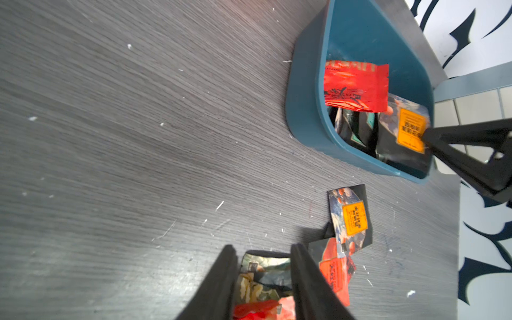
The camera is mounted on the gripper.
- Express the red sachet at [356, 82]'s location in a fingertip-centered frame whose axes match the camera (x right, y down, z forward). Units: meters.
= [0.108, -0.126, 0.103]
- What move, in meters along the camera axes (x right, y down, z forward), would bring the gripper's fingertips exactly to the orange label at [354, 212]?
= [0.133, 0.024, 0.155]
